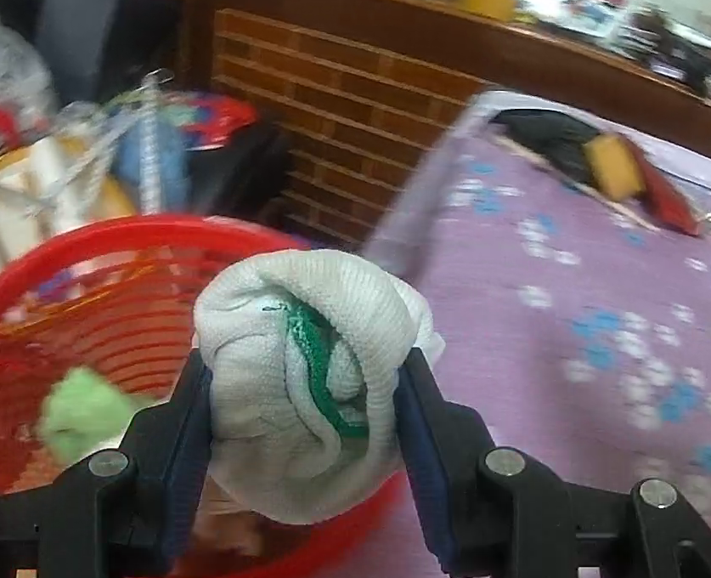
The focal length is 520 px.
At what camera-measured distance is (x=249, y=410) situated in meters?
0.103

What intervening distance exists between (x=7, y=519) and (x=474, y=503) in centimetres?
7.4

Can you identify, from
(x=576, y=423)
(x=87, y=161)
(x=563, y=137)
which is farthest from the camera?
(x=87, y=161)

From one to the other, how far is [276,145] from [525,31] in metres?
0.520

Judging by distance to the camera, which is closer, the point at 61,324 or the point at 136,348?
the point at 61,324

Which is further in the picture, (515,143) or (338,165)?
(338,165)

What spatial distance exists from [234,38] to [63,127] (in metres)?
0.420

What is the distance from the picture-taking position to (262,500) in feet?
0.374

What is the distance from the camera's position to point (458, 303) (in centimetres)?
32.5

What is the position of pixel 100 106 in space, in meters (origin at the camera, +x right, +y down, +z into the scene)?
(-0.500, -0.351, 0.894)

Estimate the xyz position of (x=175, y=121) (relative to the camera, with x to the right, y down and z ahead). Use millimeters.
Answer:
(-329, -303, 881)

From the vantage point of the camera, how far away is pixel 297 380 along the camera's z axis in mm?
104

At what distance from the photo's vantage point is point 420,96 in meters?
0.891

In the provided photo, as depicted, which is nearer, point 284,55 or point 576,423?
point 576,423

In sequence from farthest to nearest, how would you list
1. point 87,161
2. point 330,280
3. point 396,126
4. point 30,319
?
point 396,126, point 87,161, point 30,319, point 330,280

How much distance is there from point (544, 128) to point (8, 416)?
534mm

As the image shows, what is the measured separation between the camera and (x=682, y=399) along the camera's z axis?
0.294m

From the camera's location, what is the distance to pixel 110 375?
0.895 feet

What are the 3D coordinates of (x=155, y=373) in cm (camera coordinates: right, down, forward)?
(-11.4, 5.1, 28.3)

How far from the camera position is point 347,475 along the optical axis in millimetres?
112

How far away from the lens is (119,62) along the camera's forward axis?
0.881 metres

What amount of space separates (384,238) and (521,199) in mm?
253

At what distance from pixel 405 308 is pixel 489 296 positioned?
0.776 feet
